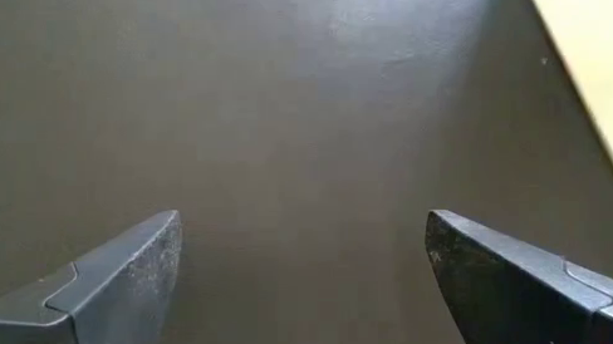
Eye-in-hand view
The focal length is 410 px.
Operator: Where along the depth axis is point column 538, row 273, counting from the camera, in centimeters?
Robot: approximately 7.3 cm
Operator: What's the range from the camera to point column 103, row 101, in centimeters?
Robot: approximately 13.9 cm
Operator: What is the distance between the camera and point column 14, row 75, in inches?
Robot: approximately 5.3 in
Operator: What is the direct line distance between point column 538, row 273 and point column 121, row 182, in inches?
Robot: approximately 4.8 in
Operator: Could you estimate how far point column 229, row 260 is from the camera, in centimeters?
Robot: approximately 13.8 cm
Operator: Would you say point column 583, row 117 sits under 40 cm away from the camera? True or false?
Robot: true
